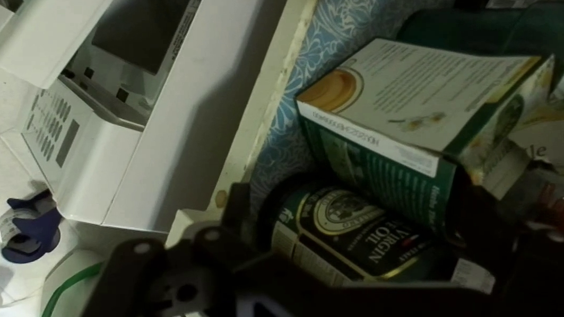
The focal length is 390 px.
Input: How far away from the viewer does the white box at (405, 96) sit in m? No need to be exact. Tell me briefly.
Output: 0.21 meters or so.
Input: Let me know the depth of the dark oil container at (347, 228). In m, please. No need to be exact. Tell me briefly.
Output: 0.21 meters.
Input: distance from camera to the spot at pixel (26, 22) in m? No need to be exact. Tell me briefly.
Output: 0.23 meters or so.
